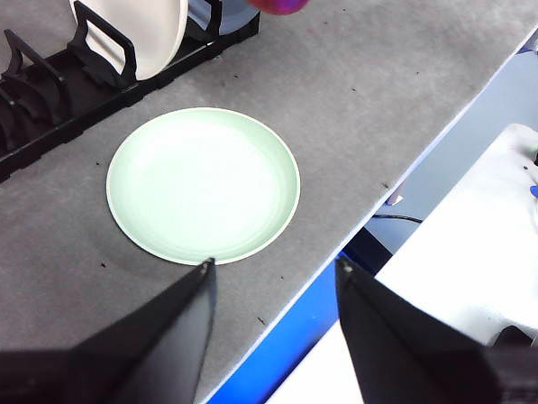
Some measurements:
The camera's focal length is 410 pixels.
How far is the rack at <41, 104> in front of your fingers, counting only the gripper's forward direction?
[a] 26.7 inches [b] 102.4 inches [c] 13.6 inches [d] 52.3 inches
[c]
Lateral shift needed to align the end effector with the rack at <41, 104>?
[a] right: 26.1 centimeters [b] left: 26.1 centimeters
[b]
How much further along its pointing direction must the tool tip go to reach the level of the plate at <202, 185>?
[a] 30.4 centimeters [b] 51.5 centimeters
[a]
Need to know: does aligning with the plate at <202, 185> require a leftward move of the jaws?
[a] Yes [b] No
[a]
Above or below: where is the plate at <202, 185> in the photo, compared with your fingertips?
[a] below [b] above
[b]
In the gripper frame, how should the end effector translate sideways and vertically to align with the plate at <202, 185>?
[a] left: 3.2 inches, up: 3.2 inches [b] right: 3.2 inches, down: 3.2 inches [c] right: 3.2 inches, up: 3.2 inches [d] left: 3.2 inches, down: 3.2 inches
[d]
